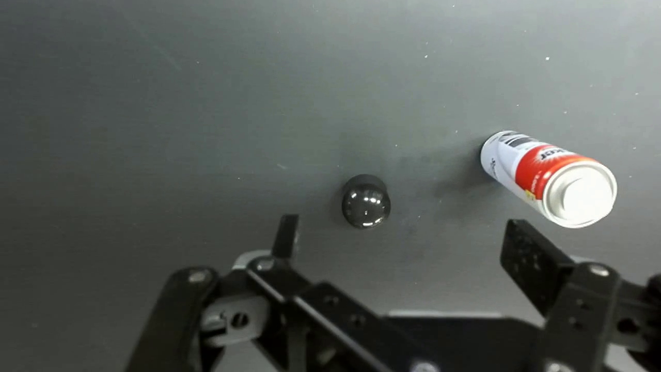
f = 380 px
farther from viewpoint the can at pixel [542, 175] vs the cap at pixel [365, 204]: cap
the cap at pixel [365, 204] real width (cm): 5.0
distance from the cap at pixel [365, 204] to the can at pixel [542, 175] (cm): 16.3
